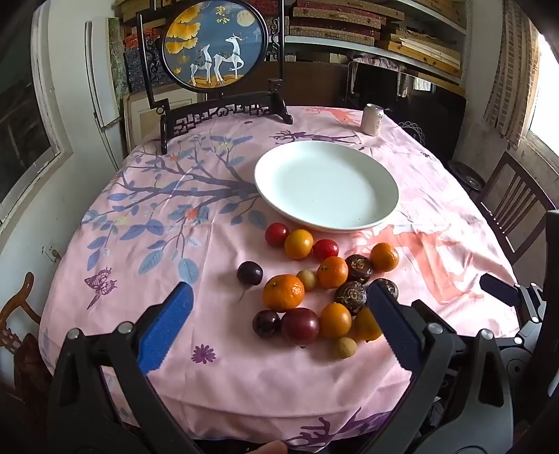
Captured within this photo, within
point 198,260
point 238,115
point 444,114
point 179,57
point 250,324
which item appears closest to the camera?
point 250,324

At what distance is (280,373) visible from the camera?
174 mm

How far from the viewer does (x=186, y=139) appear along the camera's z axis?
0.53m

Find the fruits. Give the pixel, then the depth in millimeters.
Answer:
[307, 278], 235 millimeters

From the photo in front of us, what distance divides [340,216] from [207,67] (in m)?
0.51

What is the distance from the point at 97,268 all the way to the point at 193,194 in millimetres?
219

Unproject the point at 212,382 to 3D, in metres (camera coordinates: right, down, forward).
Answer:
(-0.065, 0.158, 0.159)

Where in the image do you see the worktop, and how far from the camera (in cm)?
(216, 377), 16.4 cm

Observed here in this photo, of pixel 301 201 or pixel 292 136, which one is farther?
pixel 292 136

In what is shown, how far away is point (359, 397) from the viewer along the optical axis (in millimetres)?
146

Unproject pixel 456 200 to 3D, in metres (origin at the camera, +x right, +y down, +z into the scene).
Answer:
(0.395, -0.046, 0.359)

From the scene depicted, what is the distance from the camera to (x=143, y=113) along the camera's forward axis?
110.1 cm

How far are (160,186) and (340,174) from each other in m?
0.36

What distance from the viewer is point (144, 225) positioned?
311 millimetres

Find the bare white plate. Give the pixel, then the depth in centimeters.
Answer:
[380, 182], 37.2 centimeters

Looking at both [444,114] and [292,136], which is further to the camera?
[444,114]

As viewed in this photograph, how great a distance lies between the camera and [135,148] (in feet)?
1.66

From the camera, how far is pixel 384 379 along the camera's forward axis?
15.7cm

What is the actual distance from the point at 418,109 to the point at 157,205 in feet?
4.96

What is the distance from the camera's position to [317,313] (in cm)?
22.5
